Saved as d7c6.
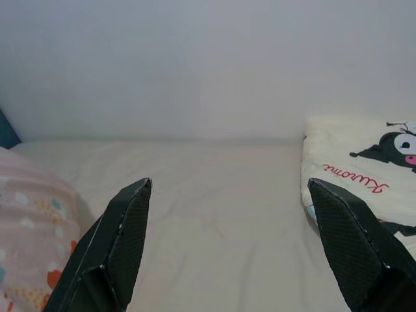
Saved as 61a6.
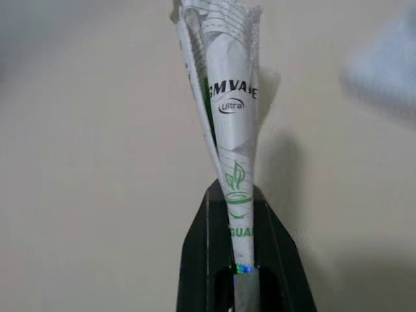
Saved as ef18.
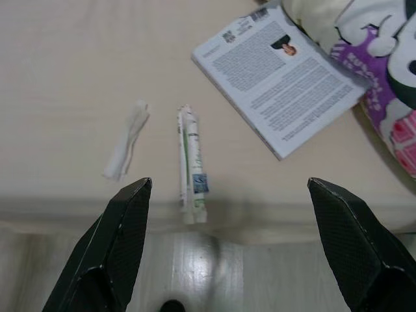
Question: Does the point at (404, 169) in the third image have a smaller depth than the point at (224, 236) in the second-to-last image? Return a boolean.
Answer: False

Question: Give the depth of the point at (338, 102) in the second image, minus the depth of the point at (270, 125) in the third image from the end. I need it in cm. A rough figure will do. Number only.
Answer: -71

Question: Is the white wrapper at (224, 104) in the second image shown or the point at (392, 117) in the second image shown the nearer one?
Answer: white wrapper at (224, 104) in the second image shown

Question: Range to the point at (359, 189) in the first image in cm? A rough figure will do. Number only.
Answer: 60

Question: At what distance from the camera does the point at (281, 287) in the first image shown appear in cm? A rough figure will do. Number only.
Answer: 49

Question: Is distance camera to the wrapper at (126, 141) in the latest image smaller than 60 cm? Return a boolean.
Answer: True

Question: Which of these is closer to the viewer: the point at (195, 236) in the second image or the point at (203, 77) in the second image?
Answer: point at (195, 236) in the second image

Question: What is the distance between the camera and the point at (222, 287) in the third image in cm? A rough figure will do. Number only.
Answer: 70

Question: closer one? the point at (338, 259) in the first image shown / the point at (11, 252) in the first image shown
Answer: point at (338, 259) in the first image shown

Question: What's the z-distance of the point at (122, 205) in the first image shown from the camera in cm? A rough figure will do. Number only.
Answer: 8

